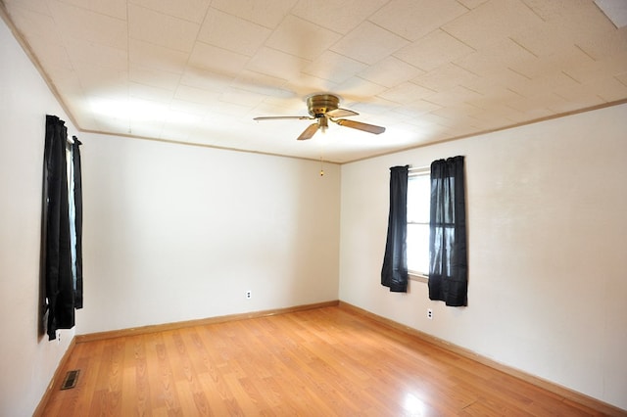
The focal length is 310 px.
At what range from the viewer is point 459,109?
2.67m

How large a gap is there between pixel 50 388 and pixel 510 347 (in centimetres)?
418

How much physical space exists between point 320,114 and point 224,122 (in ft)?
4.11

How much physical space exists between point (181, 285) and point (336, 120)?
3.12 meters

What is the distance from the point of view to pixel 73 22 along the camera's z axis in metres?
1.54

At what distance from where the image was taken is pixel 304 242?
5.16m

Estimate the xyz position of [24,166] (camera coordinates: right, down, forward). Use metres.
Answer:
(-1.77, -0.25, 1.90)

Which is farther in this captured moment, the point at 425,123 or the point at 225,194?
the point at 225,194

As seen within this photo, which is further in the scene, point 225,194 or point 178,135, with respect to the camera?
point 225,194

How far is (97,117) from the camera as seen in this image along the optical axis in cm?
315

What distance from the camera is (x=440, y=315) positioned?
3768mm

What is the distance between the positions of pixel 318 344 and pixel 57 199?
2.99 metres

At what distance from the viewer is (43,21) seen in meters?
1.53

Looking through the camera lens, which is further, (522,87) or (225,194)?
(225,194)

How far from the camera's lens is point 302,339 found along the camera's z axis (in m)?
3.91

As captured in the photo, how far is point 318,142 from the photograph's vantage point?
395 cm

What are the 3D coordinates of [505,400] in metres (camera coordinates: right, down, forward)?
(1.63, 1.63, 2.64)

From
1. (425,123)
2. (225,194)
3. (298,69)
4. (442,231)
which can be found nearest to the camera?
(298,69)

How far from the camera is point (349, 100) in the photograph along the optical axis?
2.52m

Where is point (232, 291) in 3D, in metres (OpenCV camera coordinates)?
(-1.17, 1.20, 4.52)

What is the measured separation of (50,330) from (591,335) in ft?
14.0

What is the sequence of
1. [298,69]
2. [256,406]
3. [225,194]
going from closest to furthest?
[298,69], [256,406], [225,194]

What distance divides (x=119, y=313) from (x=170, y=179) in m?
1.77
